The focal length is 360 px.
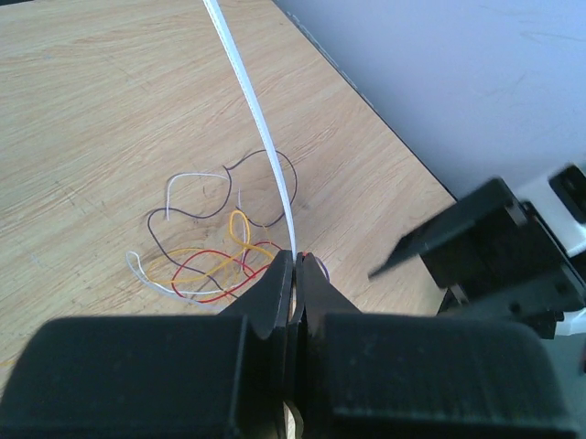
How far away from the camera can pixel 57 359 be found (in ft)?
0.105

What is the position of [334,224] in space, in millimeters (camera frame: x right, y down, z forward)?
(63, 6, 546)

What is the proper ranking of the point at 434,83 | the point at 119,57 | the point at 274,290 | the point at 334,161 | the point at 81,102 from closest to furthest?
1. the point at 274,290
2. the point at 81,102
3. the point at 119,57
4. the point at 334,161
5. the point at 434,83

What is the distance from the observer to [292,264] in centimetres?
12.4

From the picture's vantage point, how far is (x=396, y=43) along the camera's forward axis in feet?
2.288

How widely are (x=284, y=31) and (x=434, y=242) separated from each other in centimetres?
56.7

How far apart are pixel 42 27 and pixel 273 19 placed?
1.281 feet

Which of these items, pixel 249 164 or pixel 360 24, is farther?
pixel 360 24

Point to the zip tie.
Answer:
[259,127]

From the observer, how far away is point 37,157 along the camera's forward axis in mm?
379

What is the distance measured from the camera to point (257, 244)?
46.8cm

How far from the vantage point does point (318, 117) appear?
628 mm

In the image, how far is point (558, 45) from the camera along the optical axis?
1.846 ft

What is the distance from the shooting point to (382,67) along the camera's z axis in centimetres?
73.9

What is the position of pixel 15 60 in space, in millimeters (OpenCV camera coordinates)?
(-320, -184, 408)

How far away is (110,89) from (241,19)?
298mm

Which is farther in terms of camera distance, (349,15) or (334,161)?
(349,15)

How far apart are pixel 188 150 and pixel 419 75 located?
49.5cm
